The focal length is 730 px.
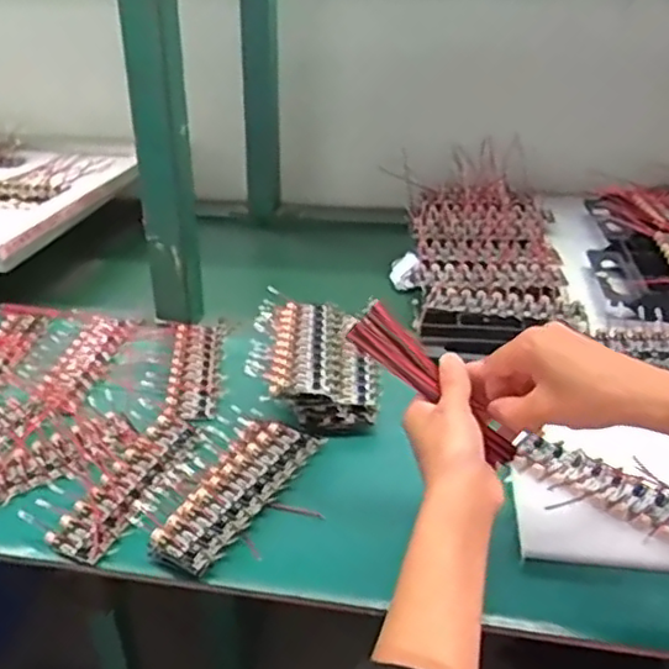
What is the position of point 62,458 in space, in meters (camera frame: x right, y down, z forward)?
(-0.222, 0.101, 0.589)

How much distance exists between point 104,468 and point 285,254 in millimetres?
492

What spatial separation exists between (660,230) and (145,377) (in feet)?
1.955

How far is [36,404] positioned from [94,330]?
13.1cm

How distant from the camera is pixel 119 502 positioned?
1.778 ft

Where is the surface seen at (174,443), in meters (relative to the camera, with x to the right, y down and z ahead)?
(-0.133, 0.090, 0.604)

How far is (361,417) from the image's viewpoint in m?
0.627

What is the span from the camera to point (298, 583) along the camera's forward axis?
1.637 ft

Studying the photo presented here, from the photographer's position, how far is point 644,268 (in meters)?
0.815

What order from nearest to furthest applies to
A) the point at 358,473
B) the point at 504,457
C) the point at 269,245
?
the point at 504,457, the point at 358,473, the point at 269,245

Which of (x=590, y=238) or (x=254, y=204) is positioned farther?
(x=254, y=204)

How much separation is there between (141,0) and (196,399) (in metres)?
0.352

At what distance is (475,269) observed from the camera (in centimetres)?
82.7

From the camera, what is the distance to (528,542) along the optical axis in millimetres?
509

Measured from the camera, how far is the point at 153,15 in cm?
61.7

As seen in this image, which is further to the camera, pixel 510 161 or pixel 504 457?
pixel 510 161

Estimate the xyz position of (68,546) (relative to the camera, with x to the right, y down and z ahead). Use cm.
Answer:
(-18.6, 14.7, 50.8)

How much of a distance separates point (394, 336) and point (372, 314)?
0.070 ft

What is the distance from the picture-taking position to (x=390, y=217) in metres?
1.064

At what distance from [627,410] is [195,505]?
302mm

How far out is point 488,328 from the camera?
725mm

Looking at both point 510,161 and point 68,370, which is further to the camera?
point 510,161

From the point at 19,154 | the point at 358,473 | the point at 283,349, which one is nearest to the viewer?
the point at 358,473
